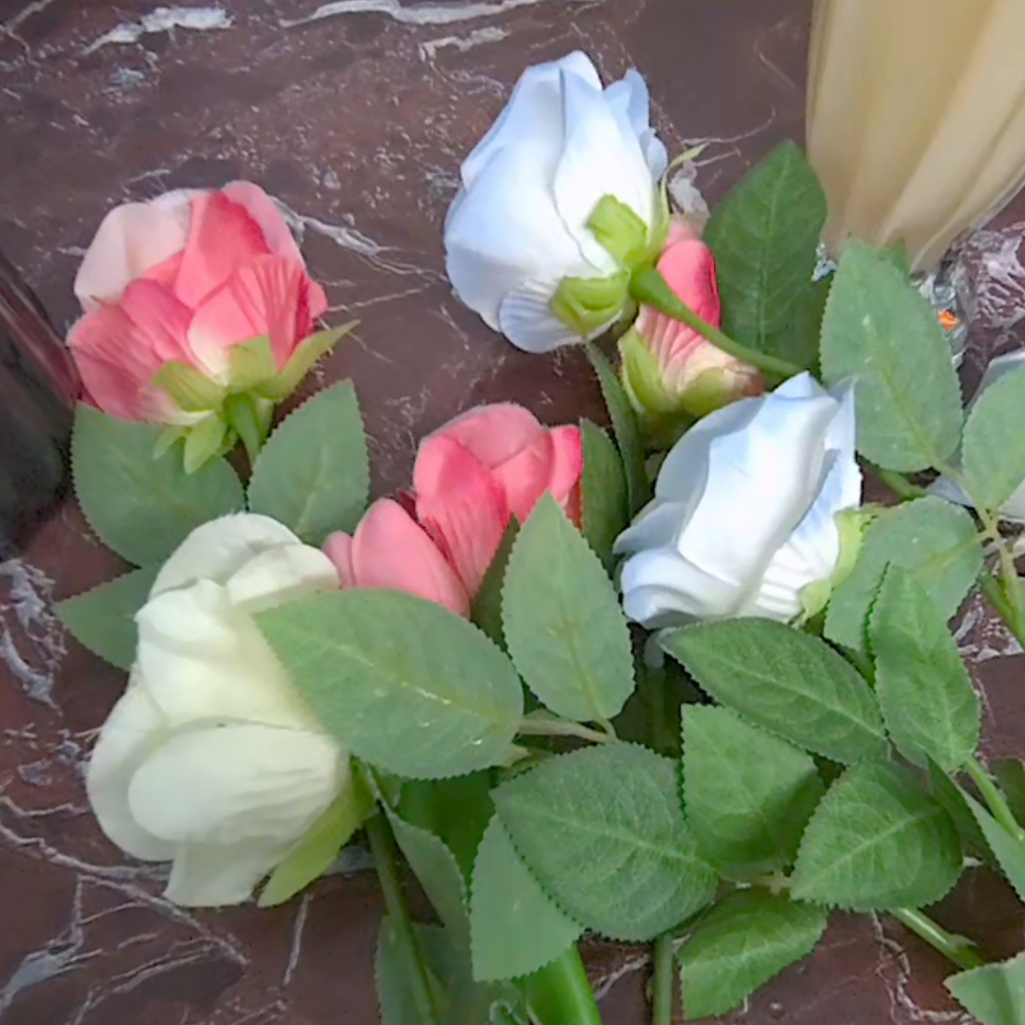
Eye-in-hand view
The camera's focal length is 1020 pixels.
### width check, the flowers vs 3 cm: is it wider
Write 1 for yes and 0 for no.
1

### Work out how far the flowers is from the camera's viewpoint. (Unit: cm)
around 25.3 cm

